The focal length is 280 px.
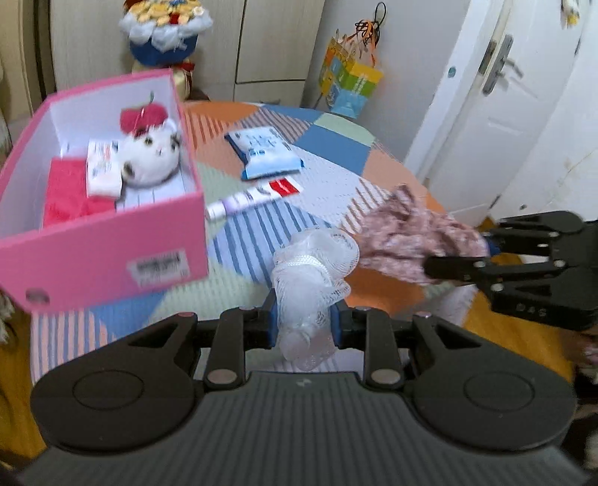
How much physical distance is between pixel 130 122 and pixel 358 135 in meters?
0.424

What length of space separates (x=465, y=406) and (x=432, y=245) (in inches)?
7.00

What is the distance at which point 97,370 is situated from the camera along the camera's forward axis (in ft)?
0.168

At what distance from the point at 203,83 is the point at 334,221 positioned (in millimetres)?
902

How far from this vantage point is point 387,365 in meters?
0.064

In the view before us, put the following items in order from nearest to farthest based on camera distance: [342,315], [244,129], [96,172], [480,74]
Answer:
[342,315], [96,172], [244,129], [480,74]

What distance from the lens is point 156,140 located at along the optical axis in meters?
0.274

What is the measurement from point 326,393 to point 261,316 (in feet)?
0.179

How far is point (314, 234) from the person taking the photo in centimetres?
15.7

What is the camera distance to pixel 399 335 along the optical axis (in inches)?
3.51

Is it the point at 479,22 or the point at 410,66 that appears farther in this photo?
the point at 410,66

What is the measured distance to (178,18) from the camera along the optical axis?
505 millimetres

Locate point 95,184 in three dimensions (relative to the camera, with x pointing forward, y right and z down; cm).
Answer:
(23.9, -22.3, -4.9)

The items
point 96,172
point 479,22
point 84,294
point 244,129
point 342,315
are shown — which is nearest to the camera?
point 342,315

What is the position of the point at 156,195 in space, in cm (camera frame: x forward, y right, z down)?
(30.2, -17.5, -4.2)

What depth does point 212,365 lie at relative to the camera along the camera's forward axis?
0.213 ft

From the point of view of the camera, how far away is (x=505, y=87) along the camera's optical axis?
0.660 metres

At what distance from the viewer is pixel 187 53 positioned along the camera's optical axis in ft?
2.063

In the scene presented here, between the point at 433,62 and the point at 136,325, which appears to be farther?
the point at 433,62

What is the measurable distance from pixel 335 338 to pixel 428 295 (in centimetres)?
23.4

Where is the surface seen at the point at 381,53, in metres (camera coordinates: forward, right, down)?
(0.761, 0.262, -0.585)

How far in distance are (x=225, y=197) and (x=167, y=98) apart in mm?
188

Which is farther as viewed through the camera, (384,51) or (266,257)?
(384,51)
